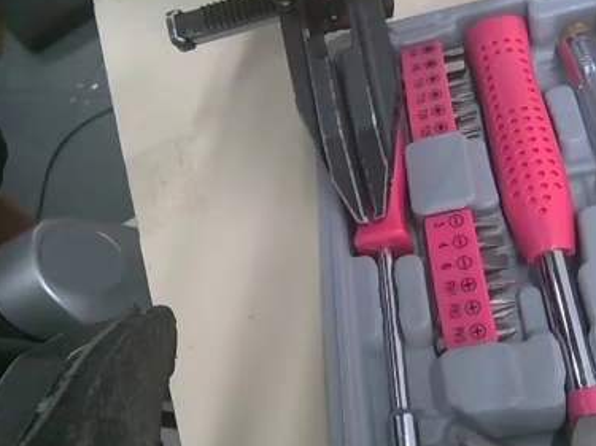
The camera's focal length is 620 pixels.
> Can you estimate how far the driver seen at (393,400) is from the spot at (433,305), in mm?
~33 mm.
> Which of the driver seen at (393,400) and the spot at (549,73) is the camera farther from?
The spot at (549,73).
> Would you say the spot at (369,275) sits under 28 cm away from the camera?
Yep.
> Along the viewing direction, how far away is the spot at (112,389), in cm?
~7.5 cm.
